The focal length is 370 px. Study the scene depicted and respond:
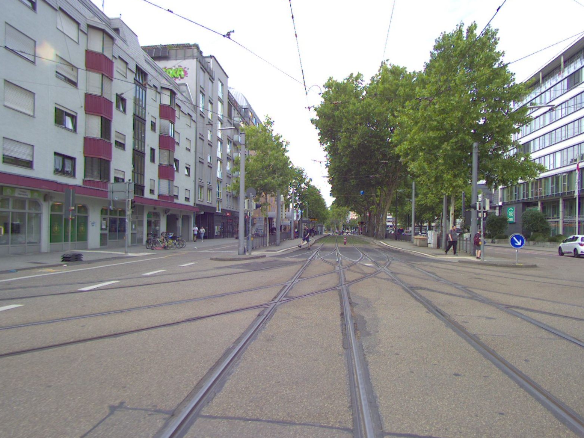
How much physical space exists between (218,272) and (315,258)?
280 inches

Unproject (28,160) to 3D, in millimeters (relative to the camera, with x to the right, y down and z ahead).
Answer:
(-14389, -3096, 19476)

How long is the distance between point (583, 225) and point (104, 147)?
55866 mm

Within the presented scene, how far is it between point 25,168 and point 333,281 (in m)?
18.4

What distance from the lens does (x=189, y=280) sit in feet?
31.3

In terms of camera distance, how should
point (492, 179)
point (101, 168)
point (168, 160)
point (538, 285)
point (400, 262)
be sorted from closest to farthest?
point (538, 285)
point (400, 262)
point (101, 168)
point (492, 179)
point (168, 160)

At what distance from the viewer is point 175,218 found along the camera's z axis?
129ft

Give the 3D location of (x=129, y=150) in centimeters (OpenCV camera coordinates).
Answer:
(-1326, -535, 2954)

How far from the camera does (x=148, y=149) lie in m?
32.7

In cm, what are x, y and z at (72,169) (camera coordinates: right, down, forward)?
(-1398, -304, 2283)

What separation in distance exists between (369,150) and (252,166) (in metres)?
22.8

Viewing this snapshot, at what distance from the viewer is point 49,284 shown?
331 inches

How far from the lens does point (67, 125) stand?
889 inches

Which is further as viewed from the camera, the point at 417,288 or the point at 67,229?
the point at 67,229

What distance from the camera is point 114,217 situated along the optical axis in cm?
2810

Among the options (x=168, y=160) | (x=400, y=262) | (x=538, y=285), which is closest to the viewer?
(x=538, y=285)

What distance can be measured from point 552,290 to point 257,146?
69.3 ft

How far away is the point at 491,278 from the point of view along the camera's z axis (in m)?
11.5

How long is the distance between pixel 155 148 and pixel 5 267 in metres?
23.8

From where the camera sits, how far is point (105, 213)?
2626 cm

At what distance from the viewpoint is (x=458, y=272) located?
1297 centimetres

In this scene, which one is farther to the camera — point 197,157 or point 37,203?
point 197,157

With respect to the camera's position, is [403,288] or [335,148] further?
[335,148]
